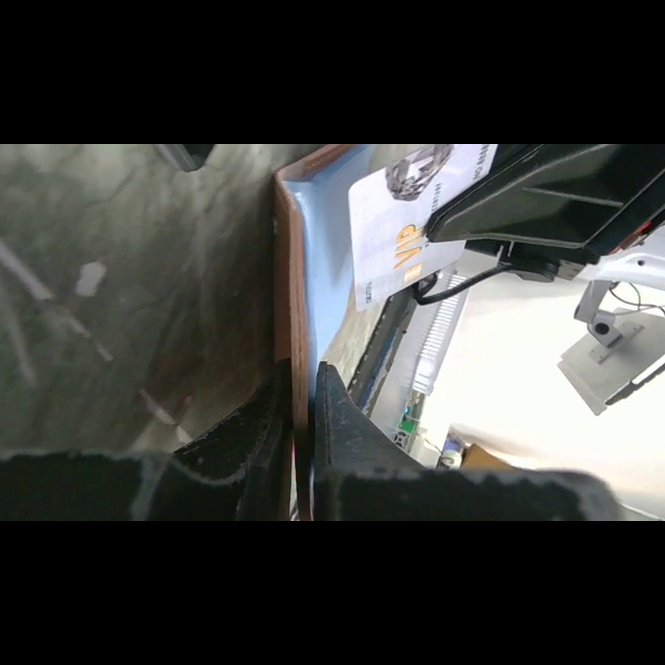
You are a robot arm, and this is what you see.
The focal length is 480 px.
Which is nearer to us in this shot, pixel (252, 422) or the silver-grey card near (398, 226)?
Pixel (252, 422)
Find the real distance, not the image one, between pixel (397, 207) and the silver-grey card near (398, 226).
1.0 cm
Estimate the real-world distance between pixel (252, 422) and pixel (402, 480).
6.5 cm
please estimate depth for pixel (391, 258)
17.8 cm
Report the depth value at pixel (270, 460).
7.7 cm
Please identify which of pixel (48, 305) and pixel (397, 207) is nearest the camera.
Pixel (48, 305)
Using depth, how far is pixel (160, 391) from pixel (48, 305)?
4.9 cm
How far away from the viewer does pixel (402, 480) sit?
3.3 cm
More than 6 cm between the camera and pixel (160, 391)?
Yes
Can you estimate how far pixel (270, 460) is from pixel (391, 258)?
11.7 cm
